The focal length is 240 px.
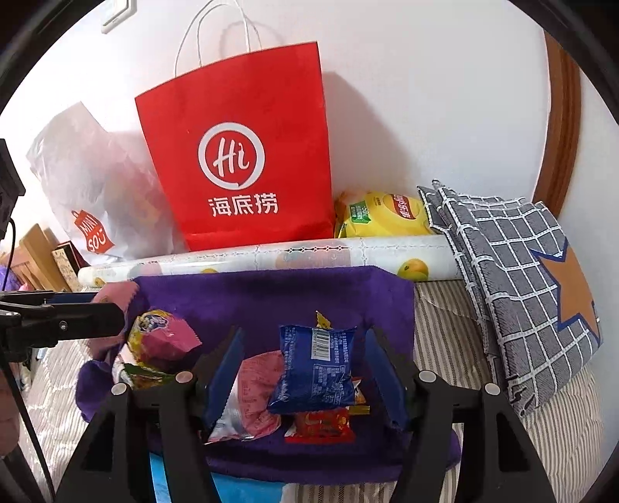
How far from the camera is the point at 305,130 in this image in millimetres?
214

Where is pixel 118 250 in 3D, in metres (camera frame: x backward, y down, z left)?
(-0.301, -0.030, 0.306)

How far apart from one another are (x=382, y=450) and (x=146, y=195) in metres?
0.433

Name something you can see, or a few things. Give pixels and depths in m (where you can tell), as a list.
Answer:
- white Miniso bag (97,186)
- purple cloth (271,294): 0.273 m
- blue snack packet (315,368): 0.136 m
- yellow chip bag (381,215): 0.318 m
- red paper bag (240,155): 0.240 m
- grey checked cloth (515,279)

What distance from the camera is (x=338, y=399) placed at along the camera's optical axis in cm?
12.9

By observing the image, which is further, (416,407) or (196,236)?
(196,236)

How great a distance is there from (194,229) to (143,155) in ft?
0.627

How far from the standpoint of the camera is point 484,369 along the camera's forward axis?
0.589ft

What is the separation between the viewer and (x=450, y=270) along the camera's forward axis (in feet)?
0.841

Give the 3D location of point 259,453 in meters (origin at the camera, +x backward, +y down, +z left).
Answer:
(-0.147, 0.148, 0.037)

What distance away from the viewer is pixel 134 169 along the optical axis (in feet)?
0.919

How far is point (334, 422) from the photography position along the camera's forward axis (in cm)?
14.1

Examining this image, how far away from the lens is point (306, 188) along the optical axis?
26.1 cm

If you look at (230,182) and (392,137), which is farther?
(392,137)

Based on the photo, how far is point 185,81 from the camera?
0.174 m

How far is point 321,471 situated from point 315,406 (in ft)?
0.204

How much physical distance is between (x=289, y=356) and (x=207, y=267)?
184 millimetres

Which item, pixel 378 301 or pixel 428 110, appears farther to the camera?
pixel 428 110
